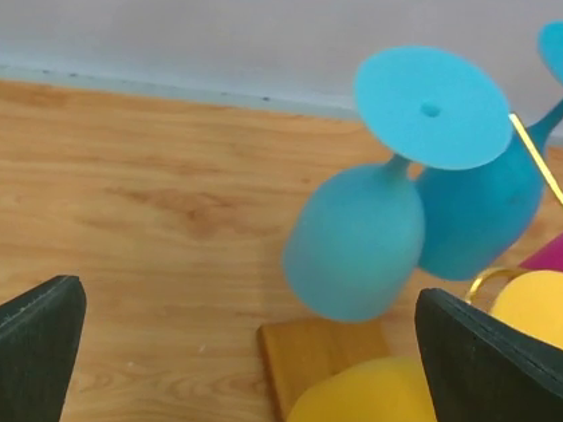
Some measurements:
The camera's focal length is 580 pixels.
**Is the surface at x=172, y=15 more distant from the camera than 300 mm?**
Yes.

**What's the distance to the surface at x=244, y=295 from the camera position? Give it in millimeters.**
Close to 555 mm.

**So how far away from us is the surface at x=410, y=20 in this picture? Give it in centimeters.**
It's about 65.4 cm away.

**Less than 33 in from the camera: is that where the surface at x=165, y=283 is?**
Yes.

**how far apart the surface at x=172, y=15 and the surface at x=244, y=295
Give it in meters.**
It's about 0.299 m.

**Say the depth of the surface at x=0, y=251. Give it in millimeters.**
498 mm from the camera.

